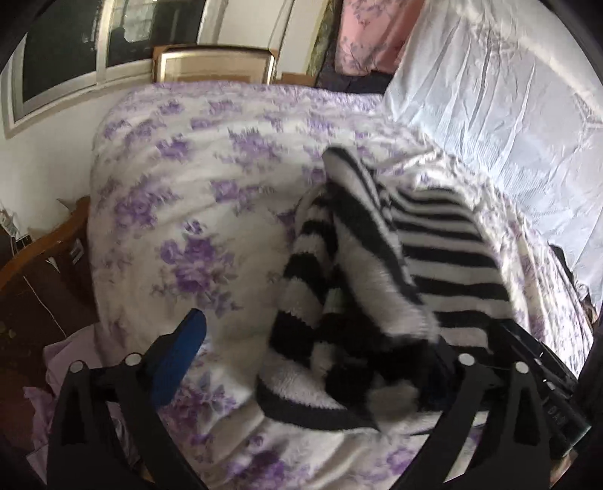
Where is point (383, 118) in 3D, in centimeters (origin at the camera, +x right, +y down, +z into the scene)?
(27.8, -42.1, 63.1)

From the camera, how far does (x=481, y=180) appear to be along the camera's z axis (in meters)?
0.541

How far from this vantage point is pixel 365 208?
0.374 ft

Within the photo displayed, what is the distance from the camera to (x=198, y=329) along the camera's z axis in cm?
9.5

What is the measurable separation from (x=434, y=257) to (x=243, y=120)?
298mm

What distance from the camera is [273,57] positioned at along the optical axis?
922 mm

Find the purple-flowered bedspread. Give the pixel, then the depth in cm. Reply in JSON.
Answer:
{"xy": [181, 196], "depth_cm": 16.8}

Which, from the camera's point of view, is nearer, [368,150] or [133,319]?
[133,319]

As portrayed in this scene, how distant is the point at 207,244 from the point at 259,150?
14.6 cm

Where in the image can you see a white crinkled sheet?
(508, 94)

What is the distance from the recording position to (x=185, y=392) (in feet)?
0.301

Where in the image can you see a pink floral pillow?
(369,33)

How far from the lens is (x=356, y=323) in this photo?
84 mm

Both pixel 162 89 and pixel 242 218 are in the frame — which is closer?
pixel 242 218

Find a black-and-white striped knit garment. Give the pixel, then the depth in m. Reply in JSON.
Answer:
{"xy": [361, 271], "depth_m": 0.093}

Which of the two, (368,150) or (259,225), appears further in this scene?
(368,150)

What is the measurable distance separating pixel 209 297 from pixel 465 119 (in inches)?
35.40

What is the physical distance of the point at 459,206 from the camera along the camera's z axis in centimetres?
19.7

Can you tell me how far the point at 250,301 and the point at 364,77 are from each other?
1.247m

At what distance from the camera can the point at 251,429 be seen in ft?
0.284

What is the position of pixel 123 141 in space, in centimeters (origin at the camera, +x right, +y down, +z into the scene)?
(-22.6, -13.8, 21.3)
